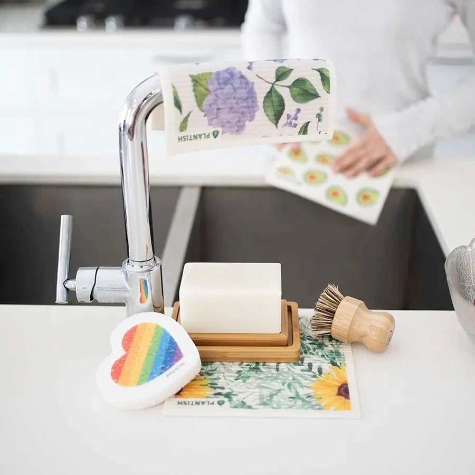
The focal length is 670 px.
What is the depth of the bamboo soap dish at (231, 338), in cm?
79.2
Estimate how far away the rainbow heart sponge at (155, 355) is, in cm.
74.5
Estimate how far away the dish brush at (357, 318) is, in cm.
80.1
